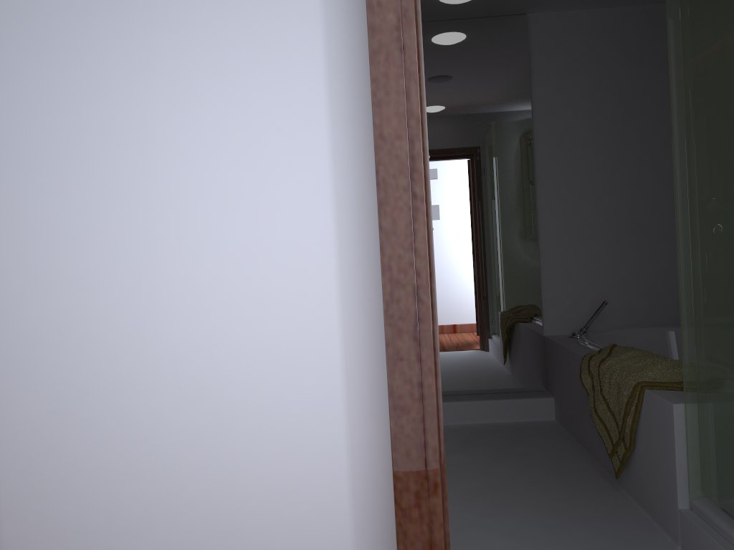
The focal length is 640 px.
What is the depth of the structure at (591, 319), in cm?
354.8
